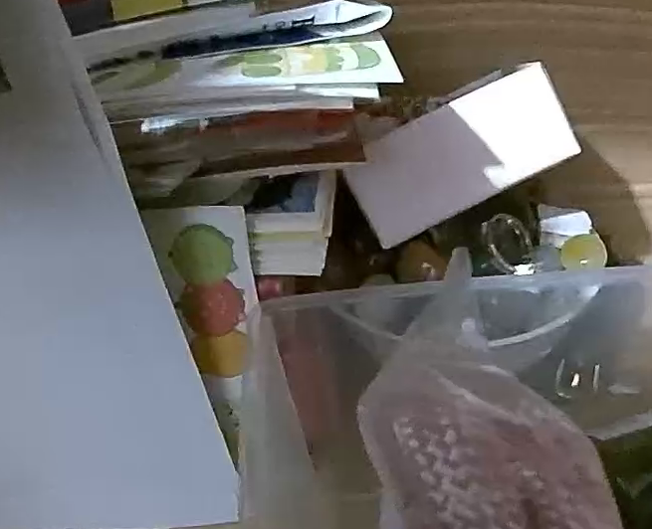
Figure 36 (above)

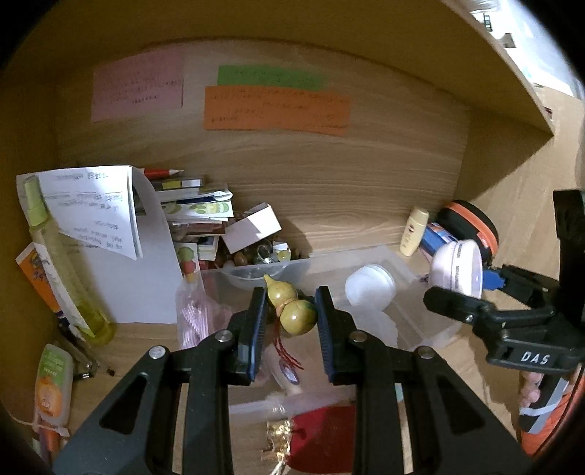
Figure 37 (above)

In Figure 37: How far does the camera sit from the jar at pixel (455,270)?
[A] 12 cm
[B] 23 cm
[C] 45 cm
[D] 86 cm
A
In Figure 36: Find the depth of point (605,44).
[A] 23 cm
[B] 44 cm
A
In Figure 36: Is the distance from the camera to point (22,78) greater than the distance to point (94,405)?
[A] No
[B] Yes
A
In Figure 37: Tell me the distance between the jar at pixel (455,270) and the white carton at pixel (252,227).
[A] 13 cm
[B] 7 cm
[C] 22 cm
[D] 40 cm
C
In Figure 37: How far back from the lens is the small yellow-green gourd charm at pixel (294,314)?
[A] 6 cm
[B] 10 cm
B
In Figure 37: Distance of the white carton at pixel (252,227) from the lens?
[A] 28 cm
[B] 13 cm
A
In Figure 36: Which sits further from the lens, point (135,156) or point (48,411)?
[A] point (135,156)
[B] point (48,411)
B
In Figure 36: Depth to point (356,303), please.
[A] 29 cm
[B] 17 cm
B
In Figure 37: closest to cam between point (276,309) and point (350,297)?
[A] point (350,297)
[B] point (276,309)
B
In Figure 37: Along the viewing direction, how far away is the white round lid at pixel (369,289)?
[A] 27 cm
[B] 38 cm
A
